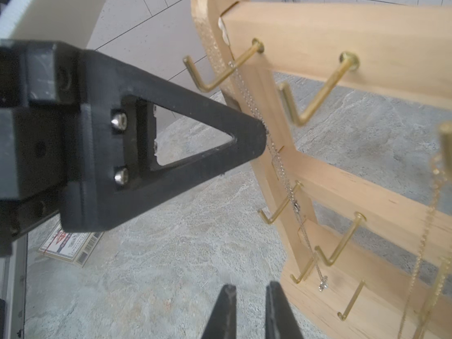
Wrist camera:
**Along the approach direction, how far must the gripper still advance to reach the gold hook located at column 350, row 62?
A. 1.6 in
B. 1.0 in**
B. 1.0 in

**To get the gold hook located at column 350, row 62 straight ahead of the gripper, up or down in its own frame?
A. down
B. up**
B. up

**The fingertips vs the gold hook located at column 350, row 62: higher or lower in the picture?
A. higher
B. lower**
B. lower

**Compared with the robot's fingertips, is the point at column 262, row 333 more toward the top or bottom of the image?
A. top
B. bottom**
B. bottom

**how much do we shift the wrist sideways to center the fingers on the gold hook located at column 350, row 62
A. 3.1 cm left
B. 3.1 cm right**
B. 3.1 cm right

